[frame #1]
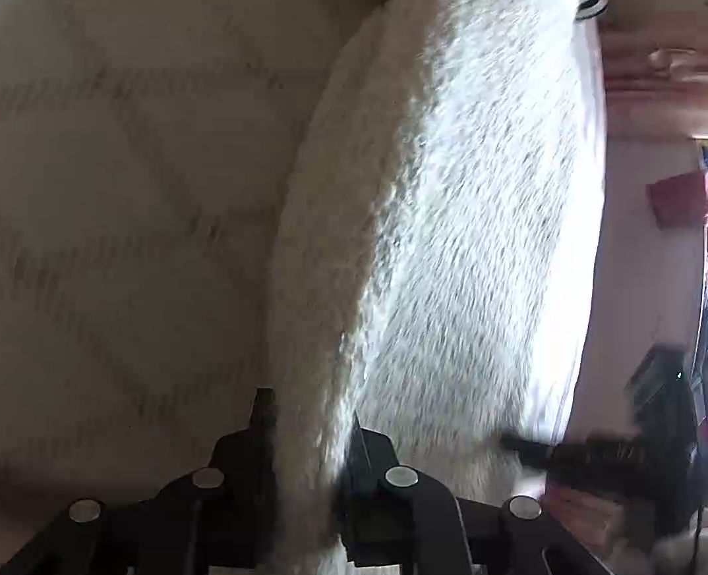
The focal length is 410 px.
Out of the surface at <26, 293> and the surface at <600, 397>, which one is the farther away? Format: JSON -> {"estimate": "surface at <600, 397>"}
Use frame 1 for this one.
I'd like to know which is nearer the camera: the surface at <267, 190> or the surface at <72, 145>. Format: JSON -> {"estimate": "surface at <72, 145>"}
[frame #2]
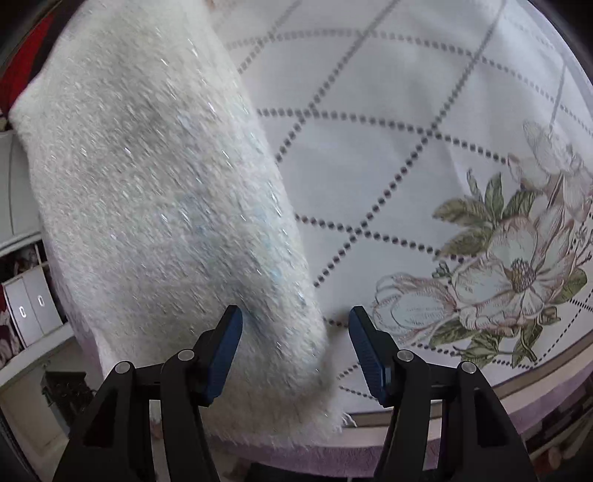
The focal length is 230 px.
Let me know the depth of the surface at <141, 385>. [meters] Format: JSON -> {"estimate_m": 0.051}
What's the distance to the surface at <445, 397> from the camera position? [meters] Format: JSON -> {"estimate_m": 0.048}
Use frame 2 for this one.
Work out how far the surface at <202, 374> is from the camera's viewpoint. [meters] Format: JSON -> {"estimate_m": 0.060}
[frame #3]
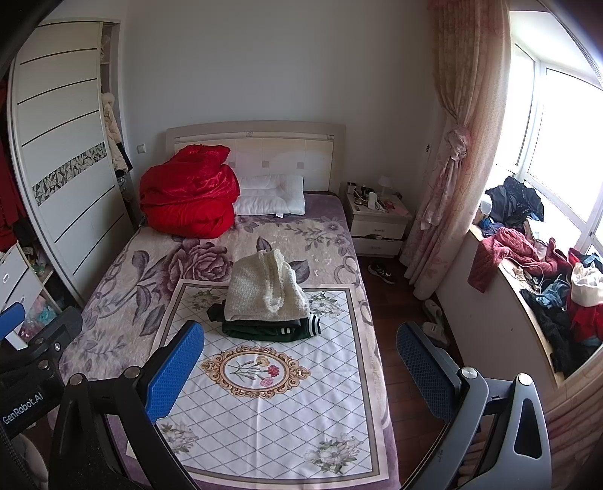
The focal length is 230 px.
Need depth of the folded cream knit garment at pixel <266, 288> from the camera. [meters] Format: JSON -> {"estimate_m": 0.947}
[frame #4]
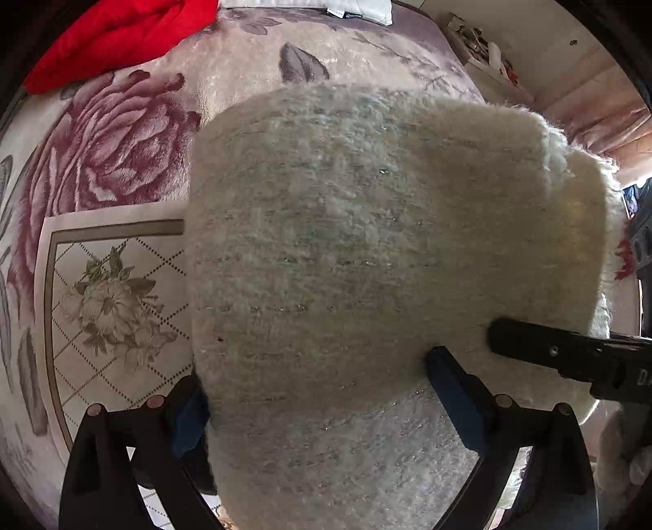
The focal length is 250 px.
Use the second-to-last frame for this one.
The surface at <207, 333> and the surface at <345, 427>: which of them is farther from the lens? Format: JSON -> {"estimate": "surface at <207, 333>"}
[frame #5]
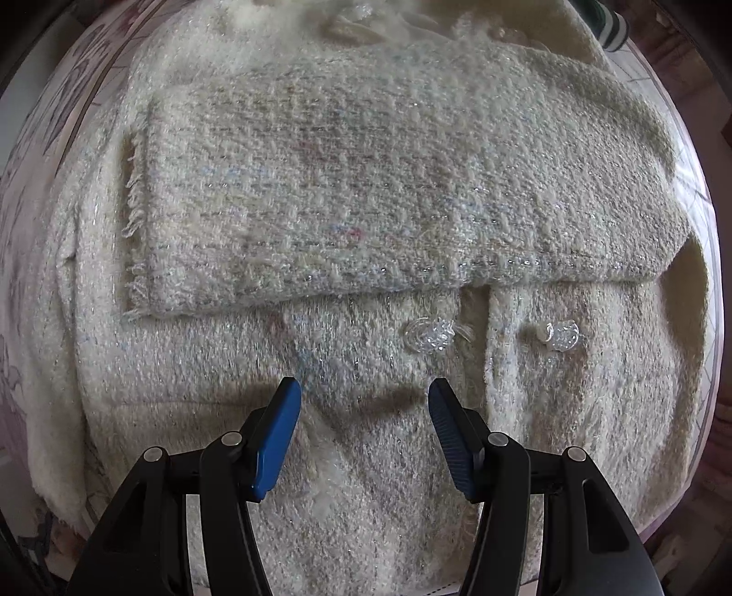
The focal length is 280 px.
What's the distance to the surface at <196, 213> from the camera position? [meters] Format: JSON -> {"estimate_m": 0.138}
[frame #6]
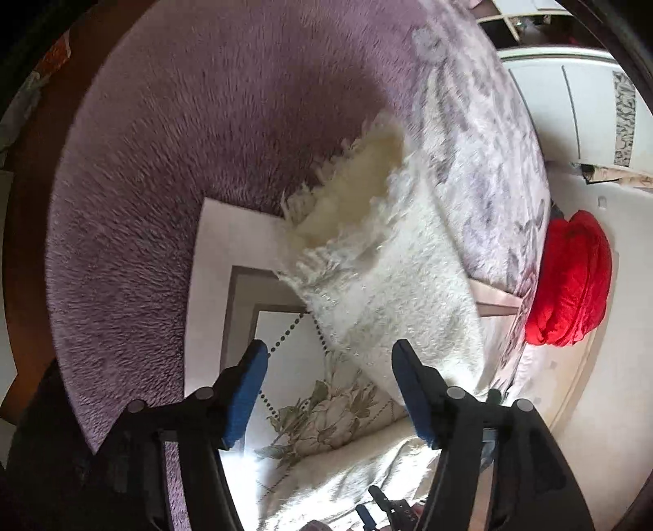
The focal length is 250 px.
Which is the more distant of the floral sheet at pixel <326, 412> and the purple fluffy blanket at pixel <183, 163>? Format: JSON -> {"estimate": "floral sheet"}
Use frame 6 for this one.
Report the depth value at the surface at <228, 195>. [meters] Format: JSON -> {"estimate_m": 0.128}
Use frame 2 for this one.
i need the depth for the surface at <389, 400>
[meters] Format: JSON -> {"estimate_m": 0.052}
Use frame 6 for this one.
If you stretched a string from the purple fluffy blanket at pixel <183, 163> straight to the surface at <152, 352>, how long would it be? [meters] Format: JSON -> {"estimate_m": 0.111}
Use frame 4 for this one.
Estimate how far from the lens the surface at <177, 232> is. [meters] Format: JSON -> {"estimate_m": 0.224}
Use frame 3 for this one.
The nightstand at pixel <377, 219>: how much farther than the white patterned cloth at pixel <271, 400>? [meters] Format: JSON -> {"estimate_m": 1.063}
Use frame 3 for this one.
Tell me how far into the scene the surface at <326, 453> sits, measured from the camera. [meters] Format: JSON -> {"estimate_m": 0.612}
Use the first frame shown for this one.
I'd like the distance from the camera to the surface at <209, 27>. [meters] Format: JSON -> {"estimate_m": 0.121}
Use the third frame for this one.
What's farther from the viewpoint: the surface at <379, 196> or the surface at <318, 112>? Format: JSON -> {"estimate": "surface at <379, 196>"}
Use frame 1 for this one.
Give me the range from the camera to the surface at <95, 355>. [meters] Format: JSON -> {"estimate_m": 0.111}
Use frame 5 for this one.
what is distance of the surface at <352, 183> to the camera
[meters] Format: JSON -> {"estimate_m": 0.143}
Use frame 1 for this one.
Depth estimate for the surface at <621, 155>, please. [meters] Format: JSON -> {"estimate_m": 1.120}
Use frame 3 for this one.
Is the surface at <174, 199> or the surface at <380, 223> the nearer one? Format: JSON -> {"estimate": "surface at <174, 199>"}
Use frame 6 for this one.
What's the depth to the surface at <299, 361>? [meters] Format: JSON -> {"estimate_m": 0.181}
